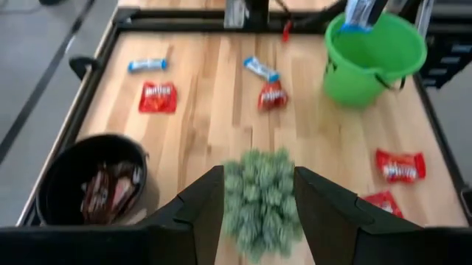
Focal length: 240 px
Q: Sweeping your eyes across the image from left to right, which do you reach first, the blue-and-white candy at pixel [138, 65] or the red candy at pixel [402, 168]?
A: the blue-and-white candy
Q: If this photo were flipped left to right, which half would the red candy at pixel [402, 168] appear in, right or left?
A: left
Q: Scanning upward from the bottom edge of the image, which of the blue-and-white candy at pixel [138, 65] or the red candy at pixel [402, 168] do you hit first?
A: the red candy
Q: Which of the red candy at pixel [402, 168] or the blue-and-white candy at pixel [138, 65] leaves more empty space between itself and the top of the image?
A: the red candy
